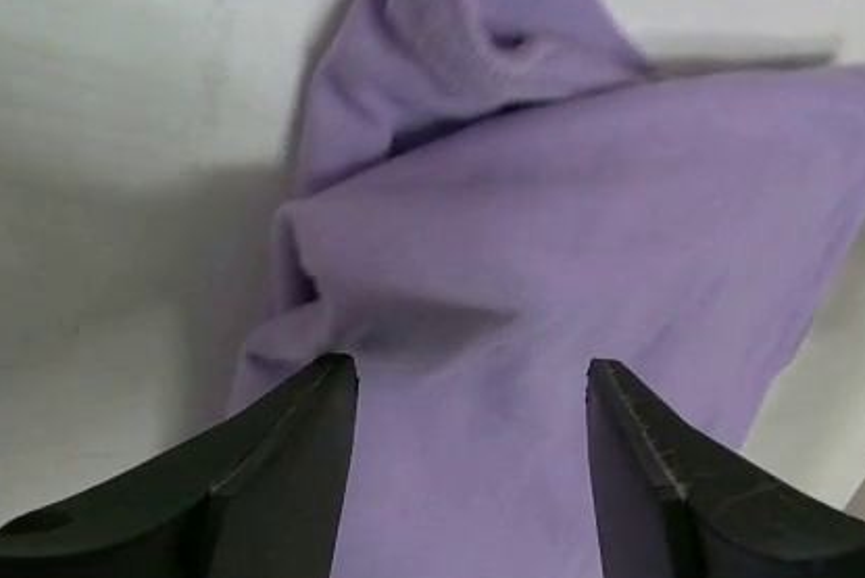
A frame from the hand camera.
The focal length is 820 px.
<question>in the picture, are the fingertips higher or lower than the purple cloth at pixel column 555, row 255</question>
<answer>lower</answer>
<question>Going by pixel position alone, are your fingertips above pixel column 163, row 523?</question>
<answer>yes</answer>
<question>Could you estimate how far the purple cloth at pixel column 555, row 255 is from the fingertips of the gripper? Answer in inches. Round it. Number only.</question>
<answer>2</answer>
